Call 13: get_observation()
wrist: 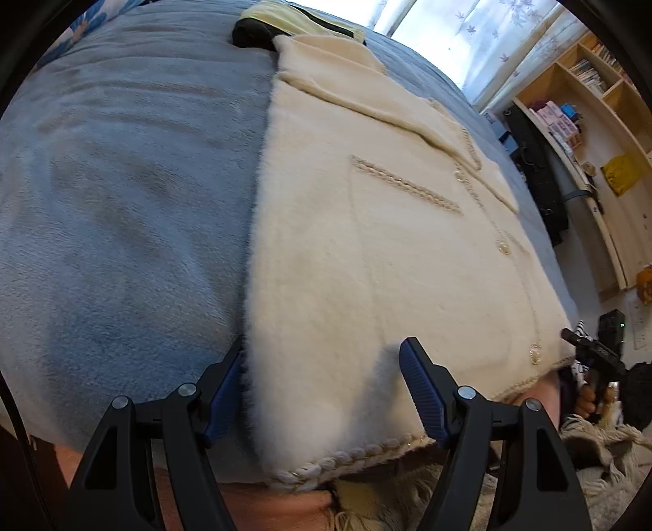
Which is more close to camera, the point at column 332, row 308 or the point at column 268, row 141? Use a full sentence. Weighing the point at column 332, row 308 against the point at column 268, row 141 for camera distance, the nearer is the point at column 332, row 308.
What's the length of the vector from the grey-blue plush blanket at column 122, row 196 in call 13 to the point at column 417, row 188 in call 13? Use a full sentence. The grey-blue plush blanket at column 122, row 196 in call 13 and the point at column 417, row 188 in call 13 are 24.4 centimetres apart.
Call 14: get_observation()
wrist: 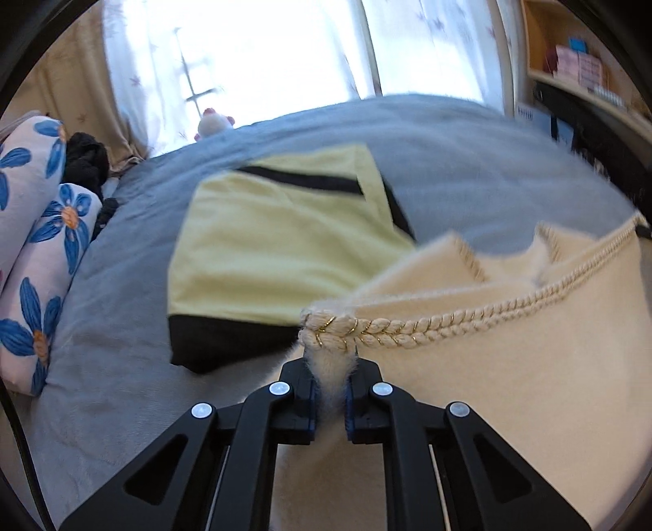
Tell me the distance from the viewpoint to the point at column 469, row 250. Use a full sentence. In this image, the depth of the point at column 469, row 250 is roughly 22.2 centimetres.
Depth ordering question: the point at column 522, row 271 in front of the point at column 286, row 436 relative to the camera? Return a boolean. false
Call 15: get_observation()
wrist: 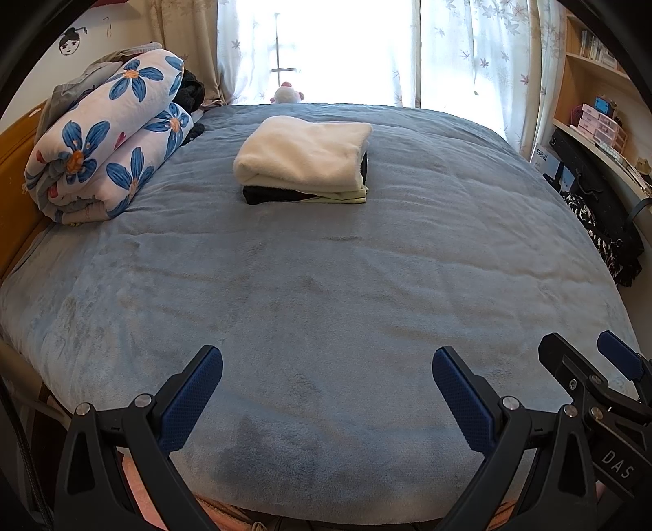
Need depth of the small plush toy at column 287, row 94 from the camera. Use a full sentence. In camera coordinates, the small plush toy at column 287, row 94 has a depth of 110.3 centimetres.
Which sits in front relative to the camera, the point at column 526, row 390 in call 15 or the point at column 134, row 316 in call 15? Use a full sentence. Of the point at column 526, row 390 in call 15 and the point at column 134, row 316 in call 15, nearest the camera position is the point at column 526, row 390 in call 15.
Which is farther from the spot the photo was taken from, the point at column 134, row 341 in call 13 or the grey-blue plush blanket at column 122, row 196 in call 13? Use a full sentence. Between the point at column 134, row 341 in call 13 and the grey-blue plush blanket at column 122, row 196 in call 13, the object deeper in the scene is the grey-blue plush blanket at column 122, row 196 in call 13.
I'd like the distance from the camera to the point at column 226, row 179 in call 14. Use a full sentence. The camera is separated from the point at column 226, row 179 in call 14 by 33.9 centimetres.
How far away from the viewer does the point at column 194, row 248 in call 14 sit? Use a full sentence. The point at column 194, row 248 in call 14 has a depth from the camera of 24.8 centimetres.
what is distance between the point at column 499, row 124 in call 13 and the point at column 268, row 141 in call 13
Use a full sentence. The 3D distance between the point at column 499, row 124 in call 13 and the point at column 268, row 141 in call 13 comes to 163.3 centimetres.
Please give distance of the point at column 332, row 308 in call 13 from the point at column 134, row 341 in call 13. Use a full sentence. The distance separating the point at column 332, row 308 in call 13 and the point at column 134, row 341 in call 13 is roughly 9.4 centimetres.
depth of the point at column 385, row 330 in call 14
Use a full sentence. The estimated depth of the point at column 385, row 330 in call 14 from the camera is 13.1 centimetres.
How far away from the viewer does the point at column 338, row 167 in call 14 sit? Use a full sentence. Measured from the camera, the point at column 338, row 167 in call 14 is 30.1 centimetres away.
